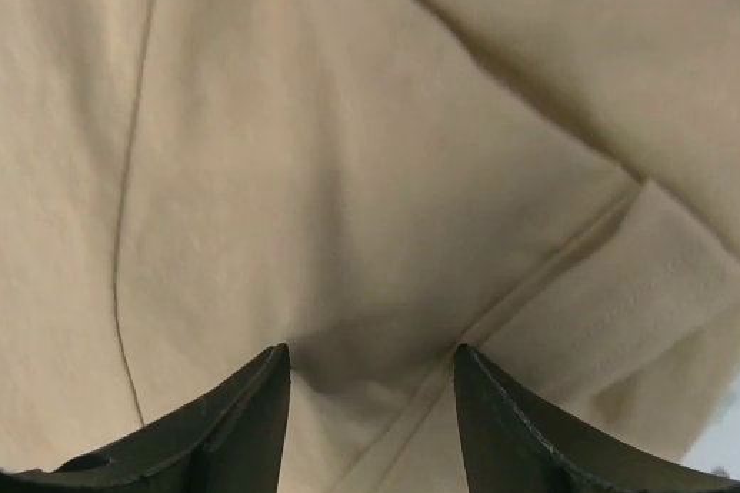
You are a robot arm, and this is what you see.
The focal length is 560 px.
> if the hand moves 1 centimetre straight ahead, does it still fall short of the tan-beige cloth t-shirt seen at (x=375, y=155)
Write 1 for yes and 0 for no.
1
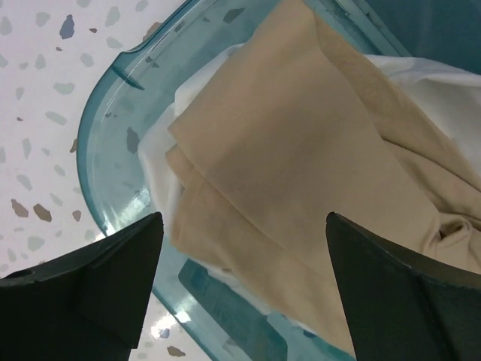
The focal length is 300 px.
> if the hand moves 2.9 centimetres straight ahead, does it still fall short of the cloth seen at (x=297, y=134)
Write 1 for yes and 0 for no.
1
